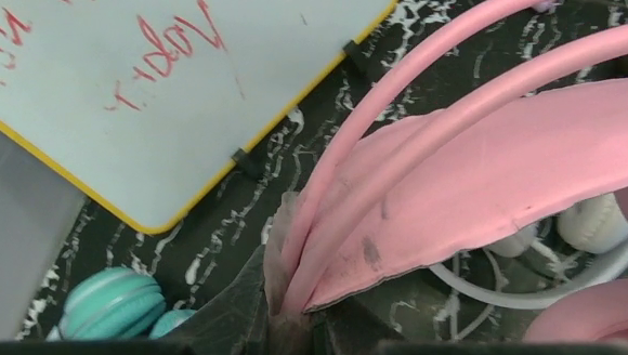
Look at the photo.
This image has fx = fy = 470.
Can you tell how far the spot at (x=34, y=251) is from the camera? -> 48 centimetres
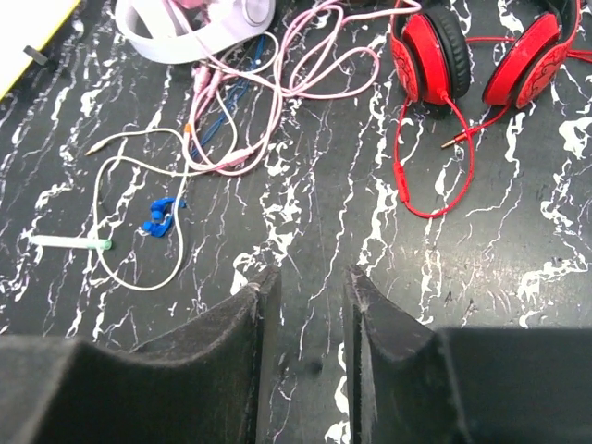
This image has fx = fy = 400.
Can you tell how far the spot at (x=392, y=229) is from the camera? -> 40 centimetres
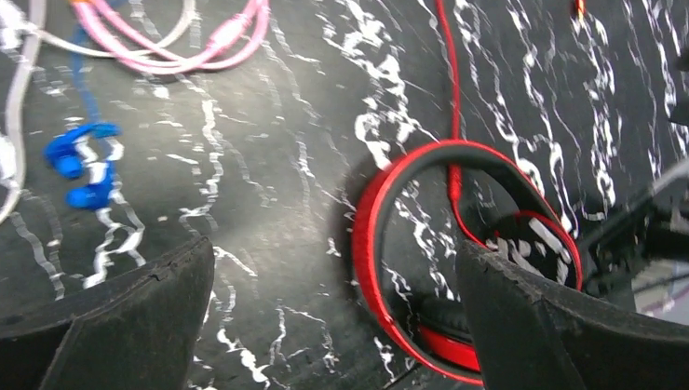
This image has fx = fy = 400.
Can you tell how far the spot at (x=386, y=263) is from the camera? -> 34 centimetres
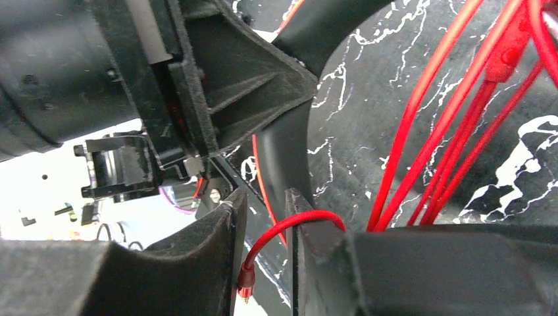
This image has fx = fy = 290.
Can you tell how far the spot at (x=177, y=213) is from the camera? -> 50 centimetres
